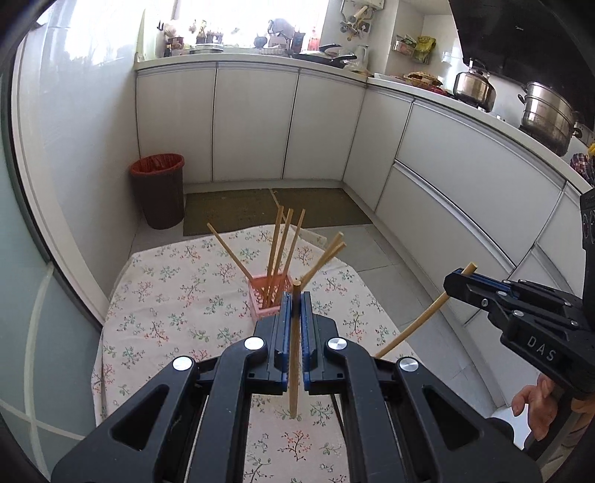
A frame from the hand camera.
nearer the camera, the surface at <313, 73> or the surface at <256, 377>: The surface at <256, 377>
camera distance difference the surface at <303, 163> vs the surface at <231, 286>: 80 cm
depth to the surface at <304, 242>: 61 cm
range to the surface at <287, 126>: 109 cm
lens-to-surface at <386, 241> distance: 116 cm
